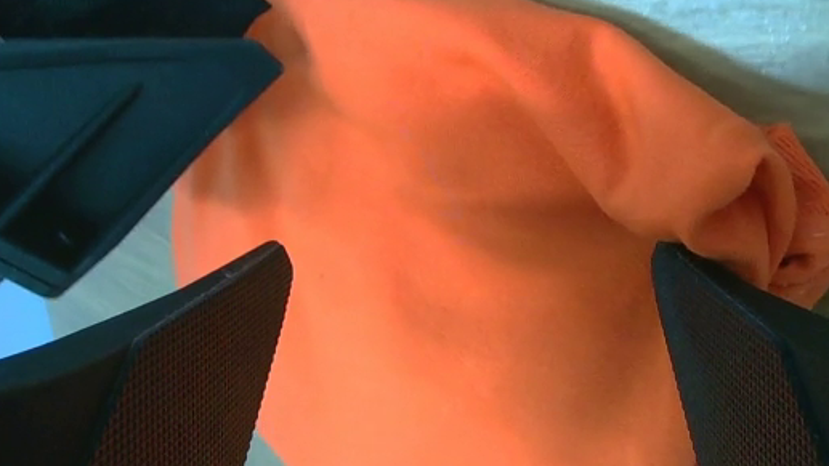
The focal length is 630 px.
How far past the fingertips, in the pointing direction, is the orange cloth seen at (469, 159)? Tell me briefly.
2.7 cm along the approach axis.
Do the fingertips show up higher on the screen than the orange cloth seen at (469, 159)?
No.
